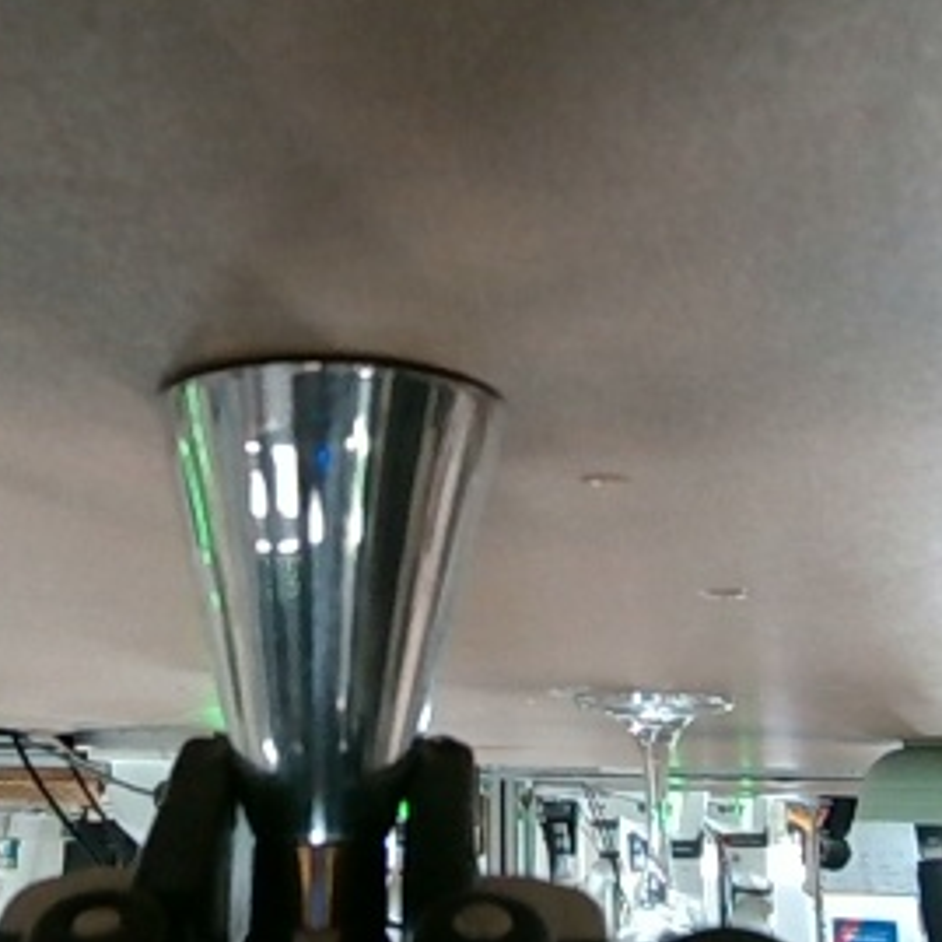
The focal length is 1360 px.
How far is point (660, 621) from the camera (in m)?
0.339
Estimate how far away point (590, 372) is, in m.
0.146
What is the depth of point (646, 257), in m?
0.116
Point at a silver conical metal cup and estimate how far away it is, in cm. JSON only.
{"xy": [330, 474], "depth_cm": 14.2}
